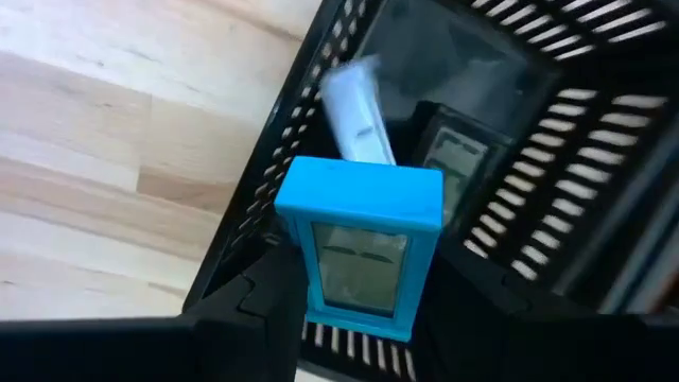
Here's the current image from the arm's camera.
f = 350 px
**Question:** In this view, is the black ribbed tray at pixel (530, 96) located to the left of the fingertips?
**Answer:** No.

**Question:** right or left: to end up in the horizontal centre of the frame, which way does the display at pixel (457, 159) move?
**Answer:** Left.

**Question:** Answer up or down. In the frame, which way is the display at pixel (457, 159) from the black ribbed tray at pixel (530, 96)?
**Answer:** Down.

